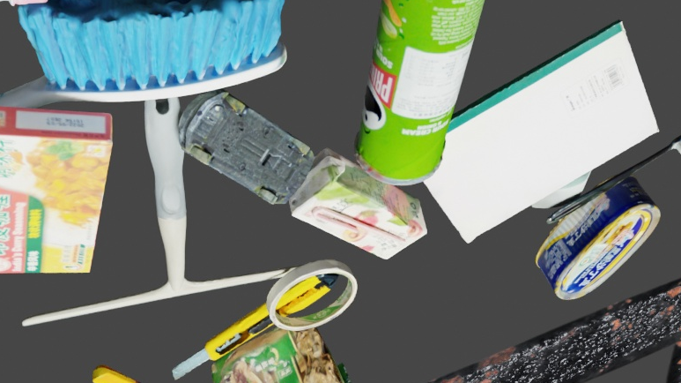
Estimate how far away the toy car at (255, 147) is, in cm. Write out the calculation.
Opposite edges: (185, 107), (301, 185)
Real size ≈ 10.4 cm
Size in pixels = √((301 - 185)² + (185 - 107)²) = 140 px
Focal length ≈ 810 px
Depth = focal length × real size / size in pixels = 810 × 10.4 / 140 = 60.2 cm
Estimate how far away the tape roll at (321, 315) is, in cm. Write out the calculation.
Opposite edges: (267, 312), (356, 279)
Real size ≈ 8.8 cm
Size in pixels = √((356 - 267)² + (312 - 279)²) = 95 px
Depth = focal length × real size / size in pixels = 810 × 8.8 / 95 = 75.0 cm
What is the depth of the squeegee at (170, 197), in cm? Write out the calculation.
Opposite edges: (21, 321), (287, 270)
Real size ≈ 21.0 cm
Size in pixels = √((287 - 21)² + (321 - 270)²) = 271 px
Depth = focal length × real size / size in pixels = 810 × 21.0 / 271 = 62.8 cm
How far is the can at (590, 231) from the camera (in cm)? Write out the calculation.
Opposite edges: (546, 278), (651, 198)
Real size ≈ 14.0 cm
Size in pixels = √((651 - 546)² + (278 - 198)²) = 132 px
Depth = focal length × real size / size in pixels = 810 × 14.0 / 132 = 85.9 cm
